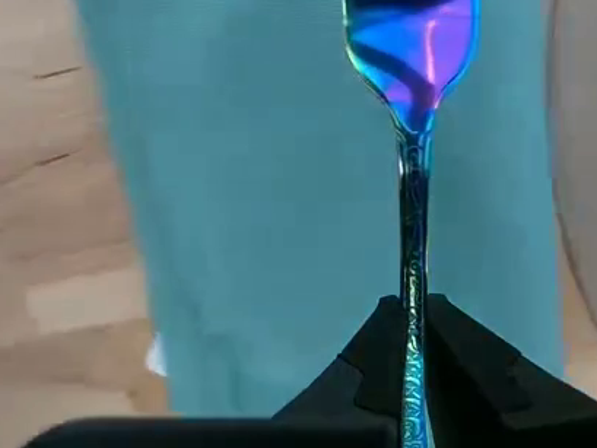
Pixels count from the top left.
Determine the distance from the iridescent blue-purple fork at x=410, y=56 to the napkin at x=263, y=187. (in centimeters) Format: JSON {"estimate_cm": 6.9}
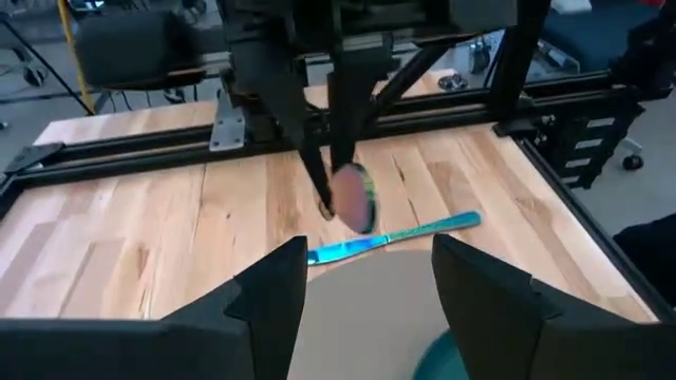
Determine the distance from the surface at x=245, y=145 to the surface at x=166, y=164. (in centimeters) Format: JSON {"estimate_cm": 12.2}
